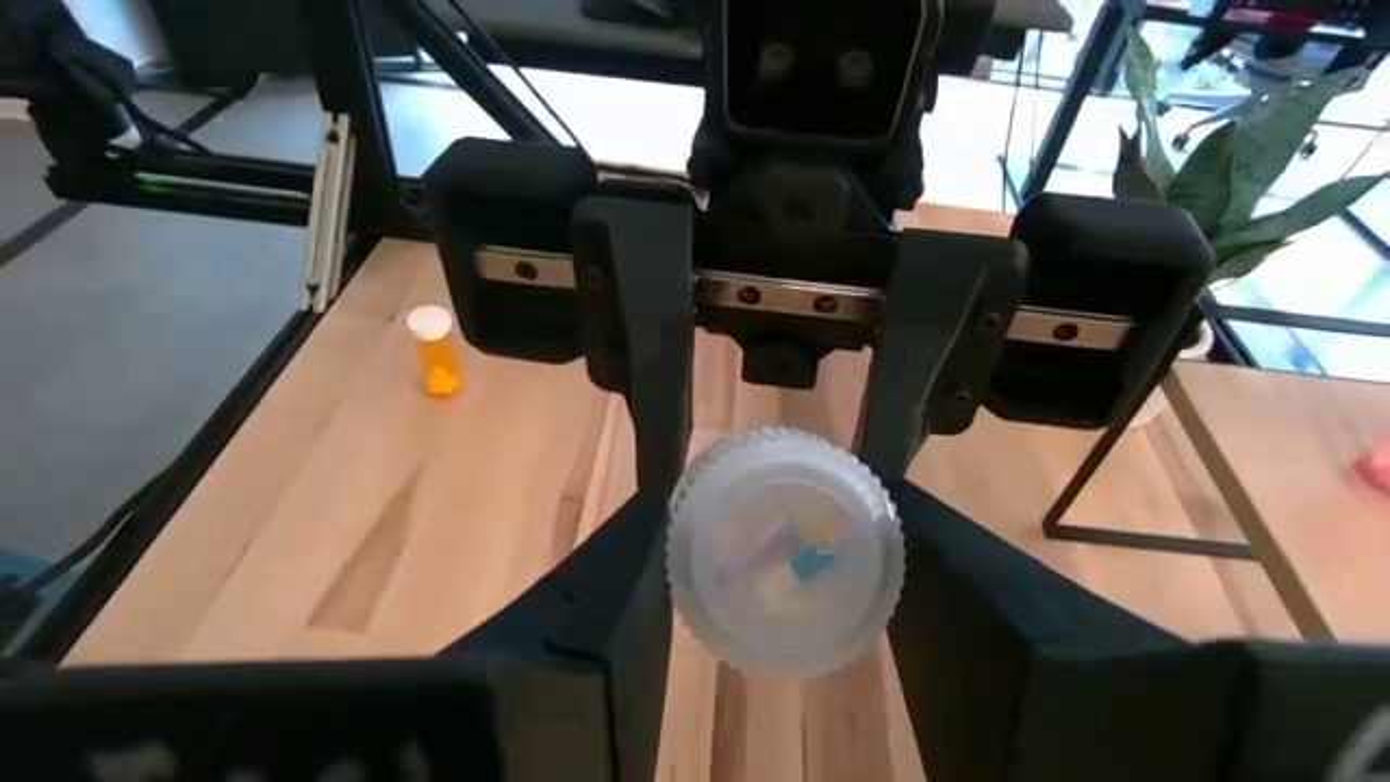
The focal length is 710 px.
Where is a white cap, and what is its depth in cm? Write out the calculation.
Position in the image: (785, 539)
Opposite edges: (785, 429), (785, 672)
Apparent span = 672 - 429 = 243 px
True span: about 3.1 cm
Depth = focal length * true span / apparent span = 710 * 3.1 / 243 = 9.1 cm
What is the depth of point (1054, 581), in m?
0.073
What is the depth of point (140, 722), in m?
0.035
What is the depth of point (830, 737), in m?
0.345
